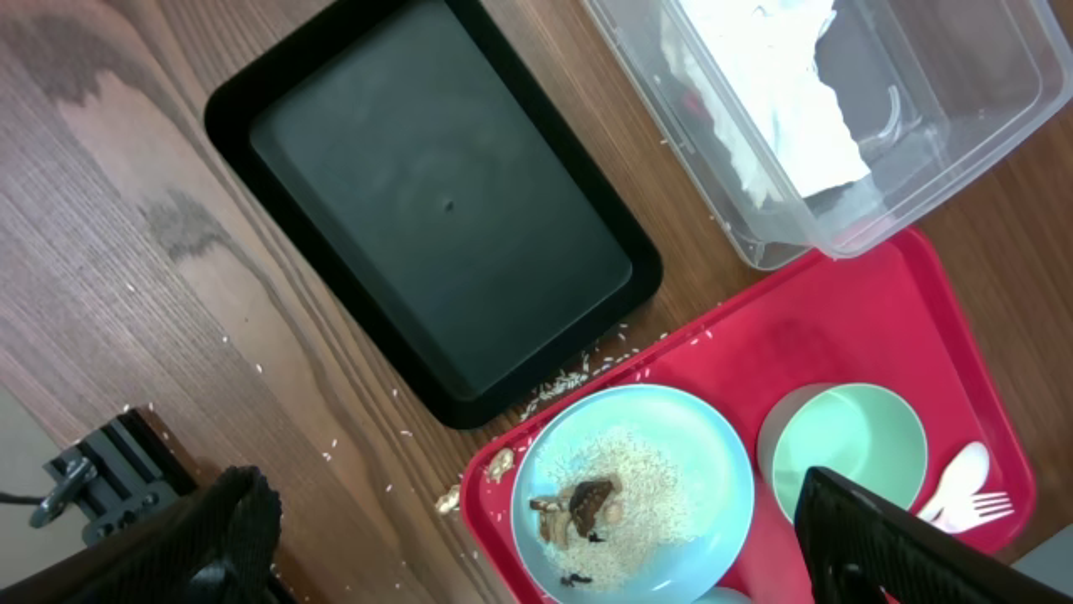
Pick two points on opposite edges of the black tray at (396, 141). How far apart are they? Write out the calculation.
True span ≈ 20.6 cm
Edges: (324, 278), (549, 103)
Apparent span = √((549 − 324)² + (278 − 103)²) = 285 px
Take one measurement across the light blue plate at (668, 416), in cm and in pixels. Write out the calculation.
True span ≈ 18.6 cm
Edges: (513, 494), (753, 494)
Apparent span = 753 − 513 = 240 px
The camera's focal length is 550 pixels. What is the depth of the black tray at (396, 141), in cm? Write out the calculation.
Distance = focal length × true span ÷ apparent span = 550 × 20.6 ÷ 285 = 39.8 cm
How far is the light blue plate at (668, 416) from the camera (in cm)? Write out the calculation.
Distance = focal length × true span ÷ apparent span = 550 × 18.6 ÷ 240 = 42.6 cm
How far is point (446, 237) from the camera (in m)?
0.399
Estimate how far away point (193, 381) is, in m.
0.392
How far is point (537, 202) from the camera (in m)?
0.402
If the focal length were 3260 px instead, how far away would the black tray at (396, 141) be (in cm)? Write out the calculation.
Distance = focal length × true span ÷ apparent span = 3260 × 20.6 ÷ 285 = 235.6 cm
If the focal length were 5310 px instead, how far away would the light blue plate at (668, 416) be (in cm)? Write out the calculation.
Distance = focal length × true span ÷ apparent span = 5310 × 18.6 ÷ 240 = 411.5 cm
